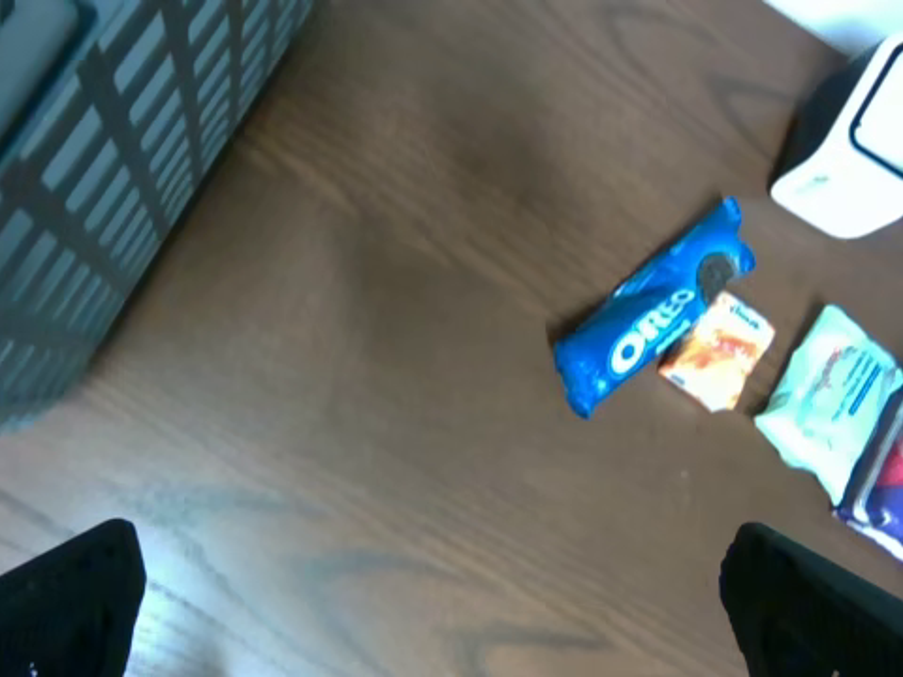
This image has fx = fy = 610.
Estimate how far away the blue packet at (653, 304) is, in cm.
43.9
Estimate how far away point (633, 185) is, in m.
0.462
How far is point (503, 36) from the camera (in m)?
0.453
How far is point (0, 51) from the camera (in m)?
0.129
